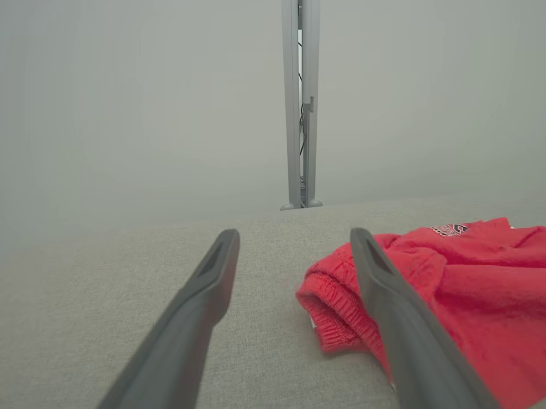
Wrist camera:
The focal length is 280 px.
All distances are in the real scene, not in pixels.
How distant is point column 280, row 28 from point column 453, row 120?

46.3 cm

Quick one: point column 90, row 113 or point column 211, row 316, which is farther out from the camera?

Point column 90, row 113

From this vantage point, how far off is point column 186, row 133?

62.8 cm

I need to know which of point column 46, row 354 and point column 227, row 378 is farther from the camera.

Point column 46, row 354

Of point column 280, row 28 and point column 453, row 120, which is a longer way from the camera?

Point column 453, row 120

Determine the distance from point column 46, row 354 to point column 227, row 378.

15.1 cm

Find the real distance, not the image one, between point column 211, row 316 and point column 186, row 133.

60.6 cm

